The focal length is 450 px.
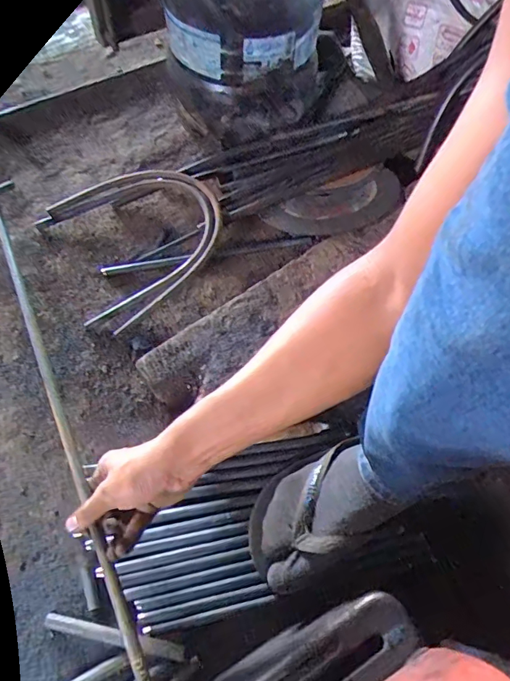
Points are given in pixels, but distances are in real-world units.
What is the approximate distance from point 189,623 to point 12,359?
380mm

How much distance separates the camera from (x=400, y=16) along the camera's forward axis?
30.05 inches

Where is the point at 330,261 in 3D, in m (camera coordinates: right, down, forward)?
(0.100, -0.105, 0.594)

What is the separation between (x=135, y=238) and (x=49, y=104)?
394mm

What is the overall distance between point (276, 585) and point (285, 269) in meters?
0.36

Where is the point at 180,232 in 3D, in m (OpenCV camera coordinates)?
(-0.114, -0.165, 0.680)

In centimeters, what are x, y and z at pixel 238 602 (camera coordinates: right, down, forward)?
(-1.7, 26.4, 45.0)

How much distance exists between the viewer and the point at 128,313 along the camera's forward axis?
0.60 m

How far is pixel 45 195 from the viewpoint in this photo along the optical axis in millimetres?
721

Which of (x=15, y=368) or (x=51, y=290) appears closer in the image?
(x=15, y=368)

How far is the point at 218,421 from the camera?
1.262 feet

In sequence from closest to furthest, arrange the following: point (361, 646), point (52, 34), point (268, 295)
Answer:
point (361, 646)
point (268, 295)
point (52, 34)

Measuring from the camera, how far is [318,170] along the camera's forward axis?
0.69m

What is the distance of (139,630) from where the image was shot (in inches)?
17.08

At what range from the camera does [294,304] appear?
55.9cm

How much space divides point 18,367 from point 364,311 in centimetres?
44.9

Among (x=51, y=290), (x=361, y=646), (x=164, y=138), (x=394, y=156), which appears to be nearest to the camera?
(x=361, y=646)

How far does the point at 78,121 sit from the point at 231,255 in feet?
1.43

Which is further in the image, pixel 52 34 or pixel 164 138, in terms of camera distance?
pixel 52 34

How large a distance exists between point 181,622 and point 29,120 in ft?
2.91

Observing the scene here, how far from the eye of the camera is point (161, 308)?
24.05 inches

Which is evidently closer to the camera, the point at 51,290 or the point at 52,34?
the point at 51,290

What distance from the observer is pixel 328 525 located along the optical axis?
17.03 inches
